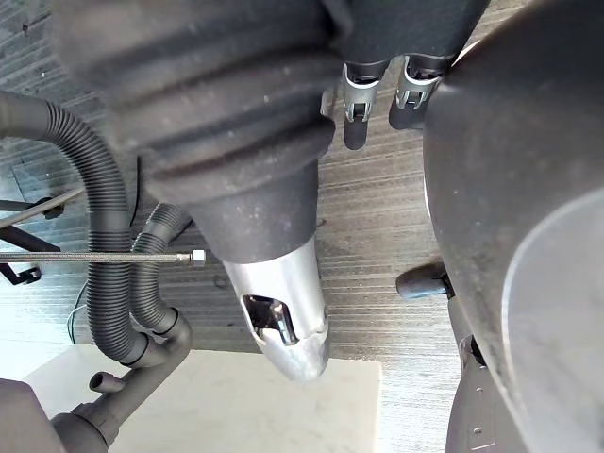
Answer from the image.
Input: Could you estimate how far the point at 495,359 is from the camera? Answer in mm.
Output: 85 mm.
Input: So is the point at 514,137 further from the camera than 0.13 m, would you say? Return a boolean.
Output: False
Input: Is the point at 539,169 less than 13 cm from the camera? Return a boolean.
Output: True
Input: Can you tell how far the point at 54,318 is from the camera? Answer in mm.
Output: 958 mm.
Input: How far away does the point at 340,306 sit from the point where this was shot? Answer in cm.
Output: 69.8 cm.
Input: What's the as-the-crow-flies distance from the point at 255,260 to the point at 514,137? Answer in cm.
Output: 6.9 cm.
